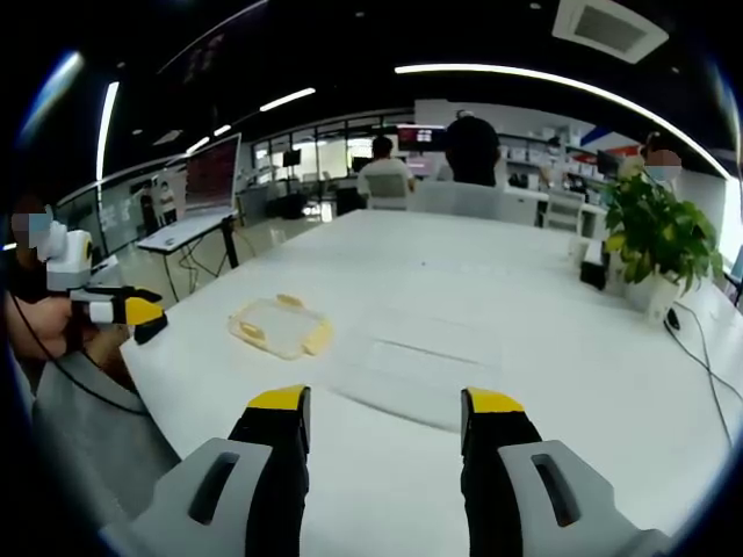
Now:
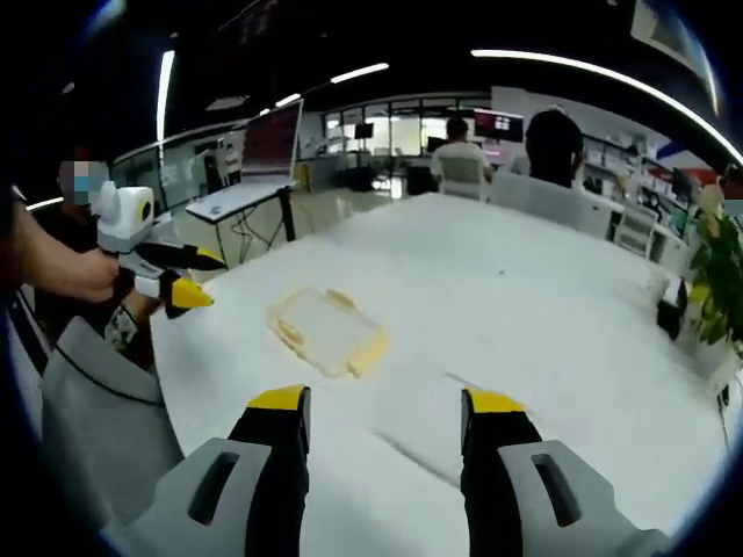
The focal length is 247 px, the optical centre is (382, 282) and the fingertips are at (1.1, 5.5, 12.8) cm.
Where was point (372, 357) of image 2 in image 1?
[323, 340]
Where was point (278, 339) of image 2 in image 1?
[240, 341]
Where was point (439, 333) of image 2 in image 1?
[379, 315]
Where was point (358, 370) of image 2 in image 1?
[312, 351]
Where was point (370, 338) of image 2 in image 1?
[319, 326]
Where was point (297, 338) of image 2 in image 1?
[259, 334]
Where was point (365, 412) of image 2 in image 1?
[323, 378]
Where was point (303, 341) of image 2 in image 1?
[264, 336]
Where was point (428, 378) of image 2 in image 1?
[375, 348]
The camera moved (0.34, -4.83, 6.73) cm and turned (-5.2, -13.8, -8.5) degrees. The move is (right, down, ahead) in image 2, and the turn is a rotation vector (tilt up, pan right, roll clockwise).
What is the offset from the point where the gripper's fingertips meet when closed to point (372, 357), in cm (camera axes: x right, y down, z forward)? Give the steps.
Same point in image 1: (323, 340)
Lens distortion: small
Corrected for the turn = (323, 340) rotated by (5.2, 13.8, 8.5) degrees = (378, 311)
Parallax in y = 311 - 357 = -46 px
Pixels from centre = 311 - 282 = 29 px
Depth = (focal length * move down - pixels from centre * move ahead) / parallax = (247 * (-4.83) - 29 * 6.73) / (-46) = (-1193.01 - 195.17) / (-46) = -1388.18 / (-46) = 30.2 cm
Right of the camera ~ -1.2 cm
Down from the camera ~ 9.5 cm
Offset = (right, down, depth) - fingertips = (-1.2, 9.5, 30.2) - (1.1, 5.5, 12.8) = (-2.3, 4.0, 17.4) cm
Would the fingertips close on that exact spot? no
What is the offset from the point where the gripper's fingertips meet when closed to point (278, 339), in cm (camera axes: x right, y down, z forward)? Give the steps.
Same point in image 1: (240, 341)
Lens distortion: large, but it has little effect on this depth
Corrected for the turn = (240, 341) rotated by (5.2, 13.8, 8.5) degrees = (307, 298)
Parallax in y = 298 - 339 = -41 px
Pixels from centre = 298 - 282 = 16 px
Depth = (focal length * move down - pixels from centre * move ahead) / parallax = (247 * (-4.83) - 16 * 6.73) / (-41) = (-1193.01 - 107.68) / (-41) = -1300.69 / (-41) = 31.7 cm
Right of the camera ~ -14.6 cm
Down from the camera ~ 7.9 cm
Offset = (right, down, depth) - fingertips = (-14.6, 7.9, 31.7) - (1.1, 5.5, 12.8) = (-15.7, 2.4, 18.9) cm
Would the fingertips close on that exact spot? no
